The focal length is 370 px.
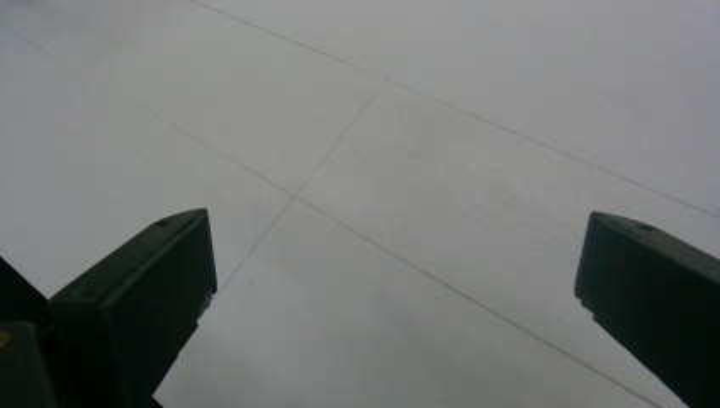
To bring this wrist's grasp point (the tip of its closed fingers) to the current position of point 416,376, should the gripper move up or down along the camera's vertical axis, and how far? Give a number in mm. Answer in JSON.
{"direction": "down", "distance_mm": 66}

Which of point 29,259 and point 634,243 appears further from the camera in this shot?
point 29,259

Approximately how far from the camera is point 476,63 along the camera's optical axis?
8.89 inches

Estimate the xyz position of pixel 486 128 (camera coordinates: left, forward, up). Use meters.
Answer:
(-0.071, 0.205, 0.042)

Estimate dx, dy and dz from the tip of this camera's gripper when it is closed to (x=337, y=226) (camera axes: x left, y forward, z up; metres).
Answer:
(0.020, 0.075, -0.005)

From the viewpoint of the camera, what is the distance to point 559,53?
0.223 meters

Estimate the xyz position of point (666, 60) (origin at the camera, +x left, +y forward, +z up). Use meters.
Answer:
(-0.179, 0.214, 0.083)

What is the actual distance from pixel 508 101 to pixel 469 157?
0.045 m

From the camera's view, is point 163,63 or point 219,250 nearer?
point 219,250

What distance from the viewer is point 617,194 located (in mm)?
181

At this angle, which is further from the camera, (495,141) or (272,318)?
(495,141)

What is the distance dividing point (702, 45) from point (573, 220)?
0.477ft

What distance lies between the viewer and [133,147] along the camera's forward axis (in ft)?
0.724

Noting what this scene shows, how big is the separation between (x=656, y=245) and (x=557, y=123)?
15.0cm

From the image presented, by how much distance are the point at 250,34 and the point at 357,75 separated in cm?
8.7

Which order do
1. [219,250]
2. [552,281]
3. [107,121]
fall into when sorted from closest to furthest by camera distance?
[552,281] → [219,250] → [107,121]

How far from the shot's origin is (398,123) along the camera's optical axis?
21.2cm

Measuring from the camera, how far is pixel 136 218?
7.84 inches

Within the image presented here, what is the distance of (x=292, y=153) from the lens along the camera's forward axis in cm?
20.9

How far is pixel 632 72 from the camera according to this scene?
0.212 metres

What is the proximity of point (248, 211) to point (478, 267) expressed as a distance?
11.9 centimetres

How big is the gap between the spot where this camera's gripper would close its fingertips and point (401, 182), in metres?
0.086

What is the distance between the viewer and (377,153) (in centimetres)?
20.4

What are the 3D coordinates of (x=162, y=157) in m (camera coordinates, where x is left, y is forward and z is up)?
(0.116, 0.216, 0.027)

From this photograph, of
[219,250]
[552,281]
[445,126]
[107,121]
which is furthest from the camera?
[107,121]

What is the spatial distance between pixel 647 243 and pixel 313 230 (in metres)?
0.141

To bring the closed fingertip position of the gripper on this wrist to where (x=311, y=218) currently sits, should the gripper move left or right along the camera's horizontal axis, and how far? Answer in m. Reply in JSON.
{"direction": "left", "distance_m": 0.033}
